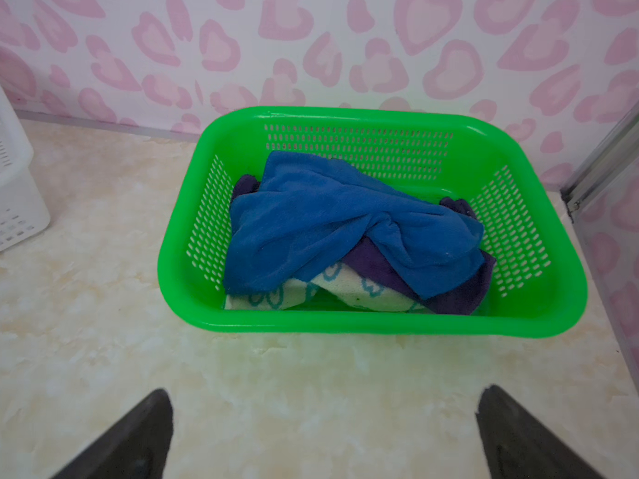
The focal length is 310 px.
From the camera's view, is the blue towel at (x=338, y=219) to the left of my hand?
no
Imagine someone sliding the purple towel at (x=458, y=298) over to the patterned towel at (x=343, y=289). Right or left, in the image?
left
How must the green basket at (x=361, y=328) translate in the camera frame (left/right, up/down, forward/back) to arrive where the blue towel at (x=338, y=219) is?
left by 0.015 meters; up by 0.081 meters; forward by 0.067 meters
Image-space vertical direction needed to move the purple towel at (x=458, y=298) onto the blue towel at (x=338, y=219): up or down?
up
